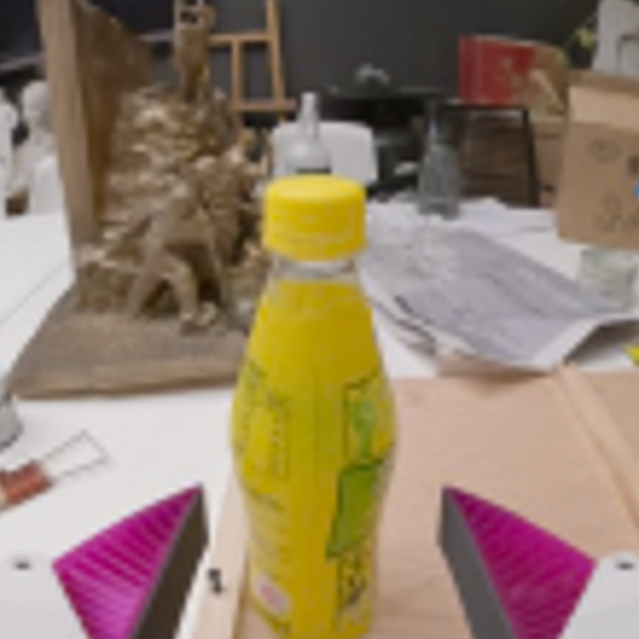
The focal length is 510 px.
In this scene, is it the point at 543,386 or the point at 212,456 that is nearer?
the point at 212,456

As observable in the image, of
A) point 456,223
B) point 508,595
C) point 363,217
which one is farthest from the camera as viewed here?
point 456,223

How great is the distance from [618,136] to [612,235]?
0.573 ft

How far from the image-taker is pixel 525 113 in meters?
1.64

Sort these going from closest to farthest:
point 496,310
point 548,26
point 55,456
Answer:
1. point 55,456
2. point 496,310
3. point 548,26

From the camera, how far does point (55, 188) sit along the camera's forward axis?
1.34 metres

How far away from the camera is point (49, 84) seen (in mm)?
420

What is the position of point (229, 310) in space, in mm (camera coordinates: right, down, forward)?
(-84, -8, 468)

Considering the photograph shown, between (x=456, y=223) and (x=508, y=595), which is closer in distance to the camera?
(x=508, y=595)

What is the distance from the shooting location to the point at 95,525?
30.0cm

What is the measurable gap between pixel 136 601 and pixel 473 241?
29.36 inches

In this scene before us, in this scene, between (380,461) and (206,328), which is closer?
(380,461)

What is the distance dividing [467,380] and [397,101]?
197.0cm

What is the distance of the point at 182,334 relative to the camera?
45.8cm

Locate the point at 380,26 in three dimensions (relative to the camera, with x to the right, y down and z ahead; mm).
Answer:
(284, -1380, 2100)

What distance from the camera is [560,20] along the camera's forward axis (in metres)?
2.07

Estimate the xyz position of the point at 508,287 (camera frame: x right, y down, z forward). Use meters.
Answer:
(0.236, -0.039, 0.606)

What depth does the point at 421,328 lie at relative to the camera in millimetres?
504

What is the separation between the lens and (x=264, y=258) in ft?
1.98

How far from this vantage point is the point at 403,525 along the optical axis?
1.000 feet

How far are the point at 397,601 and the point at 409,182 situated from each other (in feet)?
6.07

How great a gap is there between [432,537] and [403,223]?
629mm

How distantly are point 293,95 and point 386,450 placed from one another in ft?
7.67
